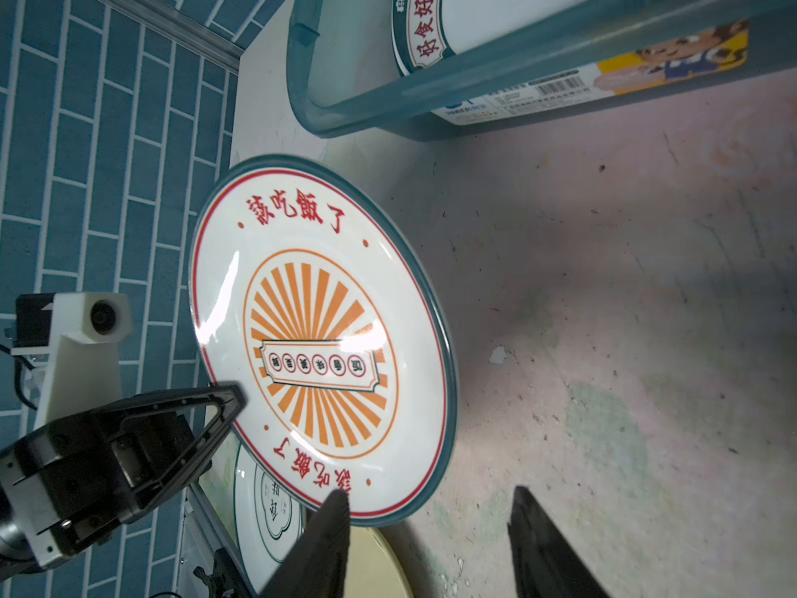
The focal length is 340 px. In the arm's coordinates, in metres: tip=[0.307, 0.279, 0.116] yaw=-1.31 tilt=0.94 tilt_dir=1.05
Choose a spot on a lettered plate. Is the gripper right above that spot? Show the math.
Lettered plate: at (317, 314)
Spot straight below the gripper: (568, 440)
Offset right in the picture ≈ -0.080 m
Offset up in the picture ≈ 0.058 m
Picture right, in the arm's axes = (cos(yaw), sin(yaw)) = (cos(-1.31), sin(-1.31)) = (0.258, -0.966)
Picture up, in the arm's axes = (-sin(yaw), cos(yaw)) = (0.966, 0.258)
Move = offset right * picture right + offset up * picture up = -0.080 * (0.258, -0.966) + 0.058 * (0.966, 0.258) = (0.035, 0.092) m
Target = tip + move = (0.307, 0.279) + (0.035, 0.092) = (0.342, 0.371) m
Distance to move = sqrt(0.035^2 + 0.092^2) = 0.098 m
Lined up (within 0.02 m)? 0.098 >= 0.02, so no
